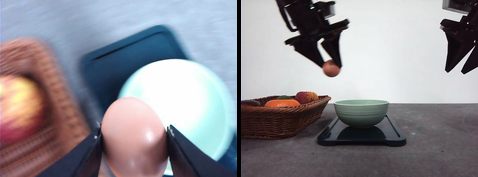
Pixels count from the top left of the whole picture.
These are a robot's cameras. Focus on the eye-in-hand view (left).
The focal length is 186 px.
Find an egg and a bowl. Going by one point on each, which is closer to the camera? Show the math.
Egg: pixel (135, 139), depth: about 10.5 cm
Bowl: pixel (193, 107), depth: about 26.9 cm
Comparison: 10.5 < 26.9
Answer: egg
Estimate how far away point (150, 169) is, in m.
0.11
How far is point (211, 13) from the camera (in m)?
0.35
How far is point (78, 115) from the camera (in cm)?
21.1
